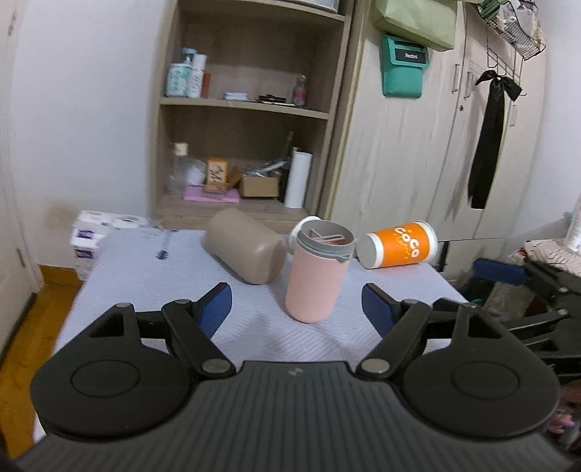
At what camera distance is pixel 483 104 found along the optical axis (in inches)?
29.66

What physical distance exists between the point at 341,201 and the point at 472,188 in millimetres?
485

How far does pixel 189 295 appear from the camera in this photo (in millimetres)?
323

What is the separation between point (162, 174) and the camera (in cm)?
74.5

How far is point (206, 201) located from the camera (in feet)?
2.68

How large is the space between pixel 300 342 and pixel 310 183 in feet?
2.08

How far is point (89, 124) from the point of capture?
832 millimetres

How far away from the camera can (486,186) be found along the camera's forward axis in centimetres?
75.5

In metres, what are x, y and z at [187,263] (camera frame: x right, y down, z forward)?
(-0.159, 0.057, 0.382)

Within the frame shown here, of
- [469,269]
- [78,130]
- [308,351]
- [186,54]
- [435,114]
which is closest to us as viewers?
[308,351]

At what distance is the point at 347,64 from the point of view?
65.6cm

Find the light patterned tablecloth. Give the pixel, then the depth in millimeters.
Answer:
[145, 275], 335 millimeters

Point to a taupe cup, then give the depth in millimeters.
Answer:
(244, 250), 346 millimeters

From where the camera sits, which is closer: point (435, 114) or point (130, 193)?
point (435, 114)

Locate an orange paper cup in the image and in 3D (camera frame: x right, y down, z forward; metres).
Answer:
[397, 244], at (0.179, 0.033, 0.443)

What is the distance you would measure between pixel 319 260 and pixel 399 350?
0.21m

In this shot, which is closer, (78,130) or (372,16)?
(372,16)

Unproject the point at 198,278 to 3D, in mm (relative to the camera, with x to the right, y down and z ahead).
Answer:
(-133, 74, 358)

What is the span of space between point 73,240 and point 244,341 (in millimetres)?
816

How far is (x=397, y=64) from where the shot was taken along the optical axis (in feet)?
1.94

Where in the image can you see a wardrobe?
(417, 145)
